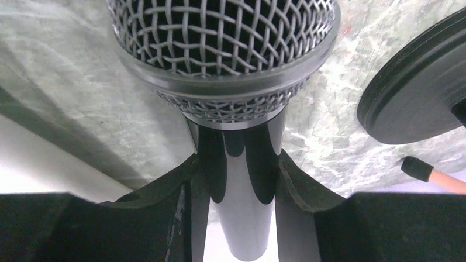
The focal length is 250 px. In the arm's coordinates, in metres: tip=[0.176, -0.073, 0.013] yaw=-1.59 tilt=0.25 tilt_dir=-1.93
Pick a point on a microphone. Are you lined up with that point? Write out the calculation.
Microphone: pixel (224, 42)
Going straight down, the gripper lands at: (242, 152)
Offset right in the picture ≈ -0.006 m
Offset up in the picture ≈ 0.093 m
Picture right, in the arm's axes = (cos(yaw), sin(yaw)) = (cos(-1.59), sin(-1.59)) = (-0.019, -1.000)
Picture up, in the arm's axes = (-sin(yaw), cos(yaw)) = (1.000, -0.019)
Move = offset right × picture right + offset up × picture up = -0.006 × (-0.019, -1.000) + 0.093 × (1.000, -0.019) = (0.093, 0.004) m
New position = tip + move = (0.176, -0.073) + (0.093, 0.004) = (0.269, -0.069) m
Distance to move = √(0.093² + 0.004²) = 0.093 m
Lined up (within 0.02 m)? 0.093 ≥ 0.02, so no
